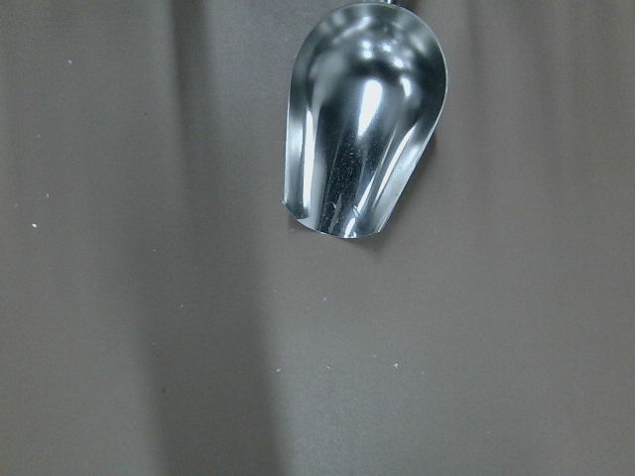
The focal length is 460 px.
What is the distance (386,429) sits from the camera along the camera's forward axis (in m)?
0.326

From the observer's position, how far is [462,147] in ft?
1.053

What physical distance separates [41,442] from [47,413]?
2.2 centimetres

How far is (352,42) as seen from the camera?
11.50 inches

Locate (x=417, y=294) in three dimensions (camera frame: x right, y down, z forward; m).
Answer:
(0.069, 0.041, 0.324)

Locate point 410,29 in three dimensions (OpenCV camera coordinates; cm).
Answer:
(5.7, -12.9, 28.6)

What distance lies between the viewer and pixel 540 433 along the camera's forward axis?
326mm

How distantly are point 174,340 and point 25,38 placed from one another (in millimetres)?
237

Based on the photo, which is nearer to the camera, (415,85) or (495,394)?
(415,85)

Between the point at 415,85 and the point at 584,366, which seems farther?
the point at 584,366

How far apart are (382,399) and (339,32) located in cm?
24.9

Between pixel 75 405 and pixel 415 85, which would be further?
pixel 75 405

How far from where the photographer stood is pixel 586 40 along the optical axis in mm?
319

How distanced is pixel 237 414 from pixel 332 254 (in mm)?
132

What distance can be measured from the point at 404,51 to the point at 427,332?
0.190 meters

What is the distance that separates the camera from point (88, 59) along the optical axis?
0.321m

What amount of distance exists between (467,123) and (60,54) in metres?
0.290

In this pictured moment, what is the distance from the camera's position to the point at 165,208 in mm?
323

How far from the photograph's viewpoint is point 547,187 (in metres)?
0.321

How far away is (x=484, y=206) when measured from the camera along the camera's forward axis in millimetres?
322

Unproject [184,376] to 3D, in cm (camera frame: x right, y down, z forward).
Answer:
(-9.6, 9.9, 32.6)
